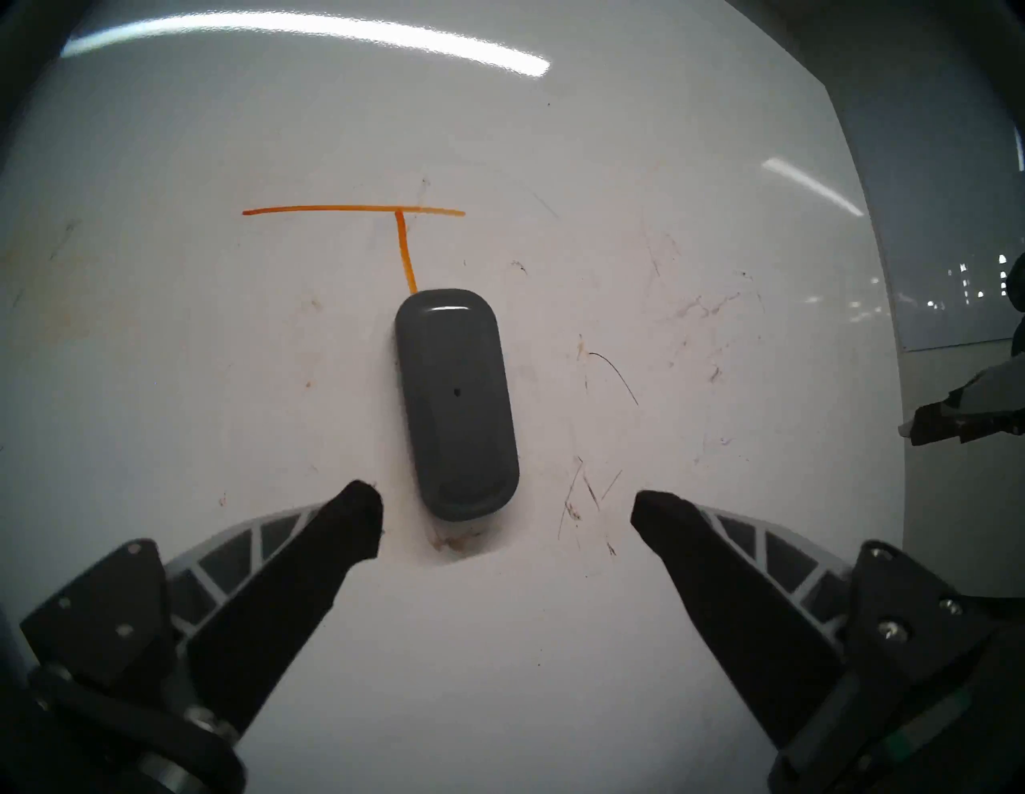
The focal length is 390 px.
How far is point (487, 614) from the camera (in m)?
0.230
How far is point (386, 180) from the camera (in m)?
0.219
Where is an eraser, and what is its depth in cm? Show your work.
Position in the image: (457, 402)
Opposite edges: (437, 289), (474, 520)
Span in pixels = sqrt((474 - 437)^2 + (520 - 289)^2) = 234 px
Physical span ≈ 12.6 cm
Depth = focal length * physical span / span in pixels = 390 * 12.6 / 234 = 21.0 cm
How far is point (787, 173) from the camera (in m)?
0.456
